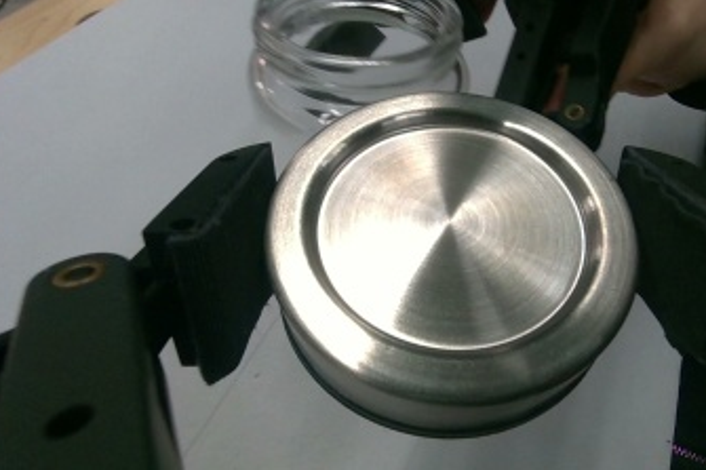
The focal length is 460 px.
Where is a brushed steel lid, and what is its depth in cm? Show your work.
Position in the image: (452, 260)
Opposite edges: (281, 303), (629, 216)
Apparent size = √((629 − 281)² + (303 − 216)²) = 359 px
Physical size ≈ 6.9 cm
Distance = focal length × physical size / apparent size = 460 × 6.9 / 359 = 8.8 cm
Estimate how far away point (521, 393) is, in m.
0.074
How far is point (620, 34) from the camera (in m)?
0.162
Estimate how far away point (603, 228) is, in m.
0.089
